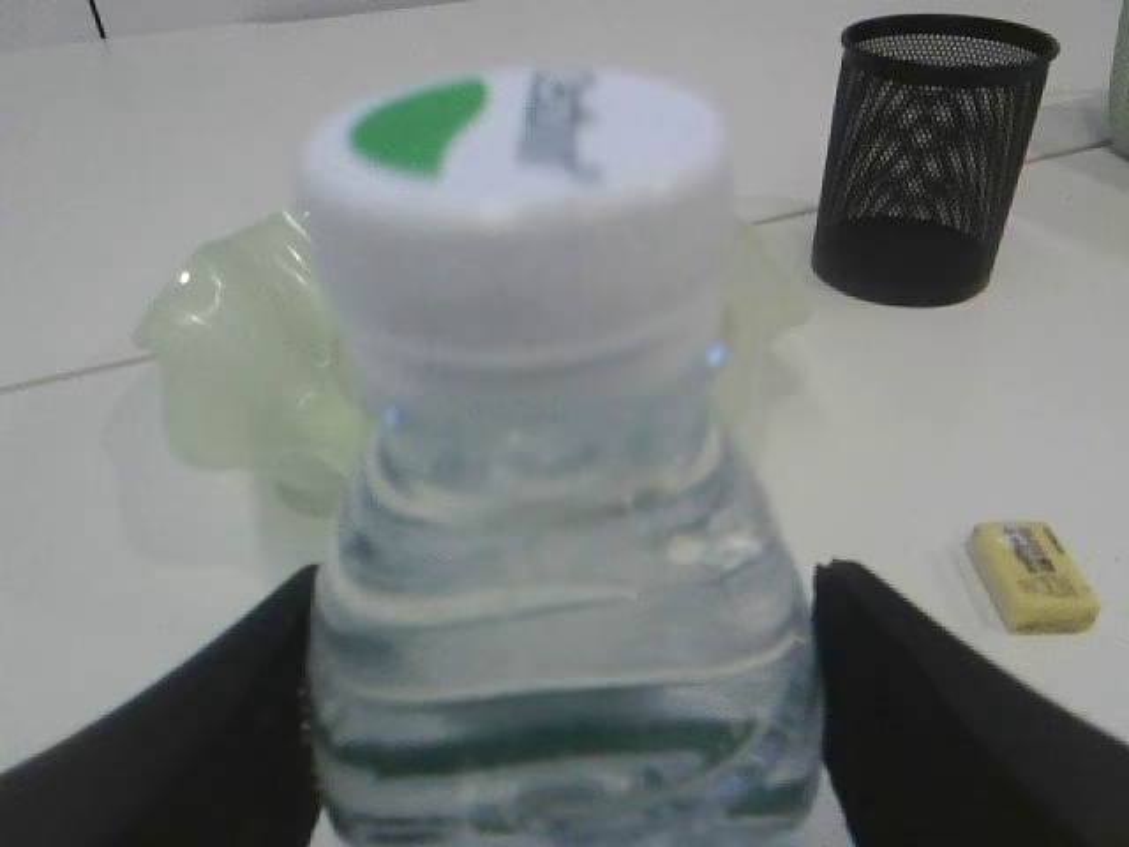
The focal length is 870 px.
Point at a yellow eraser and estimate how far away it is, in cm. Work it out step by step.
Pixel: (1032, 576)
Edges: (990, 600), (1072, 555)
Apparent span = √((1072 - 990)² + (600 - 555)²) = 94 px
True span ≈ 2.6 cm
Distance = focal length × true span / apparent span = 870 × 2.6 / 94 = 24.1 cm
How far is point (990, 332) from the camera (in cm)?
36.4
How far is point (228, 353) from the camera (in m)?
0.296
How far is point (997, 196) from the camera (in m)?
0.360
